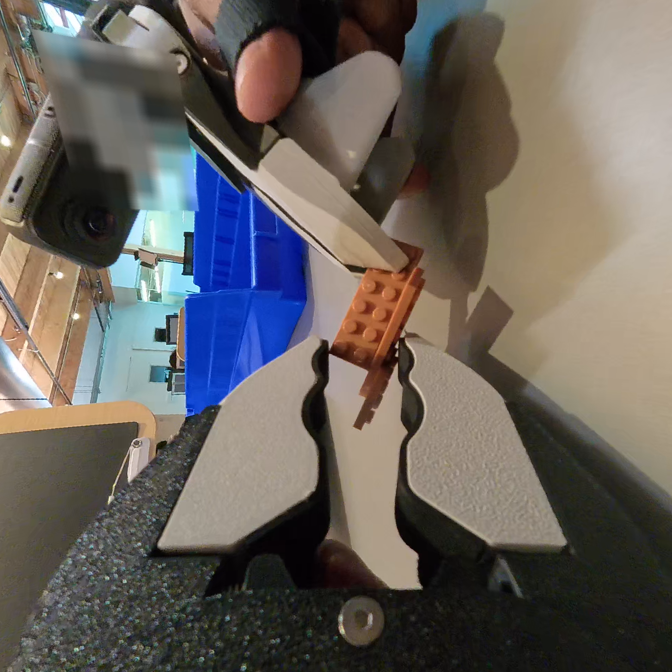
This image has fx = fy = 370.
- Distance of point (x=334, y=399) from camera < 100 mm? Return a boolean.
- False
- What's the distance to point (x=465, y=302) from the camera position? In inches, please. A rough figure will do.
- Approx. 5 in.
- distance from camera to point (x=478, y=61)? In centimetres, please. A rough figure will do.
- Approx. 14 cm.
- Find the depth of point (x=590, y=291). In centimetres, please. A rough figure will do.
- Approx. 9 cm.
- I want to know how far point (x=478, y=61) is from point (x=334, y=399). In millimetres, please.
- Approx. 198 mm.
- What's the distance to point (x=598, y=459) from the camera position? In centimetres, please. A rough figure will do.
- Approx. 8 cm.
